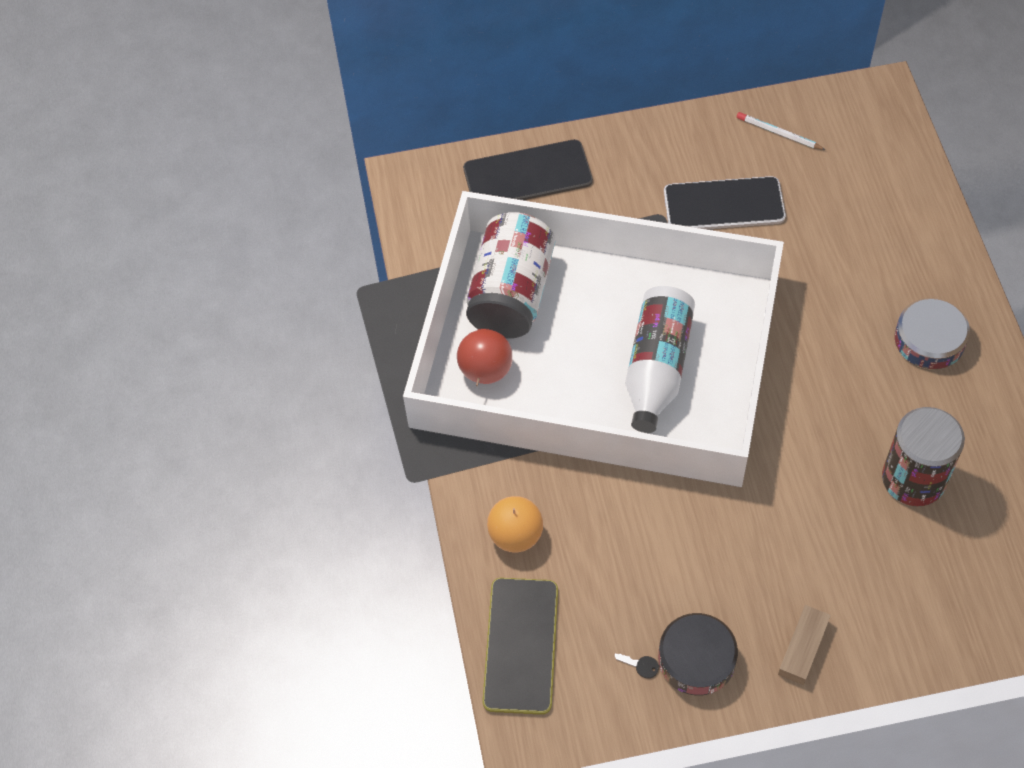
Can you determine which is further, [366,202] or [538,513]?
[366,202]

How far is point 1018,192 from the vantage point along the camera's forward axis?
2.959 metres

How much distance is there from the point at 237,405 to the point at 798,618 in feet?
4.178

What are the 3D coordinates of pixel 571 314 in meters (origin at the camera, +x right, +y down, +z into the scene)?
(0.074, -0.086, 2.021)

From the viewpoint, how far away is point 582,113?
92.88 inches

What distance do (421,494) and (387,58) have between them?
80.3 centimetres

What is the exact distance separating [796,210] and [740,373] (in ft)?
0.848

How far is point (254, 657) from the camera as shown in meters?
2.560

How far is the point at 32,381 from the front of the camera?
2.827 metres

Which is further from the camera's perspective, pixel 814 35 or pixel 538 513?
pixel 814 35

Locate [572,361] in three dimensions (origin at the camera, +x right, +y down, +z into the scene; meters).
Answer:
(0.074, -0.027, 1.987)

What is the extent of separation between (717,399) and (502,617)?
37.8 centimetres

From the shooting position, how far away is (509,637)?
1.806 metres

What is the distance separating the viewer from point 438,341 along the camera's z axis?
6.577ft

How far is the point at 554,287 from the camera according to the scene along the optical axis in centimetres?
204.2

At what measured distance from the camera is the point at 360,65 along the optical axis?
218.0cm
